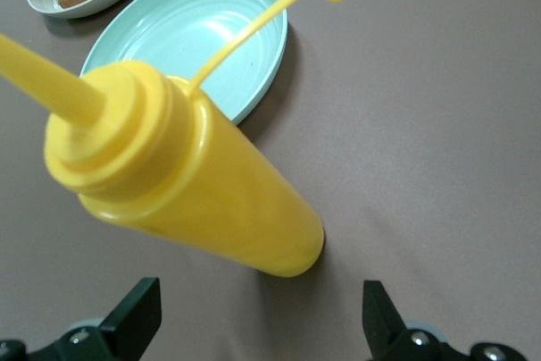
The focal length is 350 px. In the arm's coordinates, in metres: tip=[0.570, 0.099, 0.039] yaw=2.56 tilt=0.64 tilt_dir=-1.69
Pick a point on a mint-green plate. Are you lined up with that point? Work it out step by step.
Mint-green plate: pixel (173, 27)
Going straight down, the gripper lands at: (292, 294)
Error right in the picture ≈ -0.112 m
Error up in the picture ≈ 0.242 m
Picture right, in the arm's axes = (cos(yaw), sin(yaw)) = (cos(2.56), sin(2.56)) = (-0.836, 0.549)
Picture up, in the arm's axes = (-sin(yaw), cos(yaw)) = (-0.549, -0.836)
Move = error right · picture right + error up · picture up = -0.112 · (-0.836, 0.549) + 0.242 · (-0.549, -0.836) = (-0.039, -0.264) m
New position = tip + move = (0.570, 0.099) + (-0.039, -0.264) = (0.531, -0.165) m
Length of the move = √((-0.039)² + (-0.264)²) = 0.267 m
Lined up (within 0.02 m)? 0.267 ≥ 0.02, so no
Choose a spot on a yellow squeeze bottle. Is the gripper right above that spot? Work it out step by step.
Yellow squeeze bottle: pixel (153, 160)
Going straight down, the gripper lands at: (292, 294)
Error right in the picture ≈ 0.013 m (as if seen from straight overhead; perspective puts the point's pixel left of the landing spot)
Error up in the picture ≈ 0.019 m
Picture right, in the arm's axes = (cos(yaw), sin(yaw)) = (cos(2.56), sin(2.56)) = (-0.836, 0.549)
Picture up, in the arm's axes = (-sin(yaw), cos(yaw)) = (-0.549, -0.836)
Move = error right · picture right + error up · picture up = 0.013 · (-0.836, 0.549) + 0.019 · (-0.549, -0.836) = (-0.021, -0.009) m
New position = tip + move = (0.570, 0.099) + (-0.021, -0.009) = (0.549, 0.090) m
Length of the move = √((-0.021)² + (-0.009)²) = 0.023 m
Lined up (within 0.02 m)? 0.023 ≥ 0.02, so no
